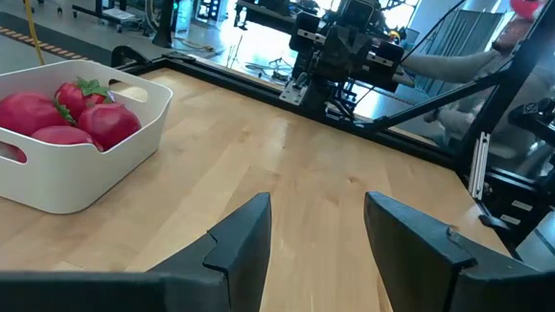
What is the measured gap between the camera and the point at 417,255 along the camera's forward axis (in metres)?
0.07

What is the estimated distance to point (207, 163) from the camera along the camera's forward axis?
44.3 centimetres

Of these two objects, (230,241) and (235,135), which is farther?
(235,135)

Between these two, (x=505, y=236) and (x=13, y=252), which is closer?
(x=13, y=252)

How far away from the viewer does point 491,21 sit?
3.64 metres

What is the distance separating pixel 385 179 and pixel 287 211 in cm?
24.7

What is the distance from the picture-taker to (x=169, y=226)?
322mm

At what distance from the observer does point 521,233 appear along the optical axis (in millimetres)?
711

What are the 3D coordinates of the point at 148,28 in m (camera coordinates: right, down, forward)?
(-1.782, -1.765, 4.310)

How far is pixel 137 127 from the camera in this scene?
1.241 feet

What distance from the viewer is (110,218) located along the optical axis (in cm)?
30.9

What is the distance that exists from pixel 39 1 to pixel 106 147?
5.07m

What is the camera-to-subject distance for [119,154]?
32.6cm

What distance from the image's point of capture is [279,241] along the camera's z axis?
34.8cm

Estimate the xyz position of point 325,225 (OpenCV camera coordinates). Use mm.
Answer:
(62, 89, 396)

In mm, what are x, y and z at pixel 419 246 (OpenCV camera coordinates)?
(31, 20, 67)

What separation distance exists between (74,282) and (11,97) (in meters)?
0.38

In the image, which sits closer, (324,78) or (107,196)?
(107,196)

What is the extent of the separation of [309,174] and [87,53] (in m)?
3.41

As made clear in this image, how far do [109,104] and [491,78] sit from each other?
0.69 metres

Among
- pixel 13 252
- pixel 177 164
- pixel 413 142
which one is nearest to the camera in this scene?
pixel 13 252

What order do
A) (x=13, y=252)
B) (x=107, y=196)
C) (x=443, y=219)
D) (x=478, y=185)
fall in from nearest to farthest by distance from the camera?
1. (x=13, y=252)
2. (x=107, y=196)
3. (x=443, y=219)
4. (x=478, y=185)

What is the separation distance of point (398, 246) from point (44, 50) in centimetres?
365.5
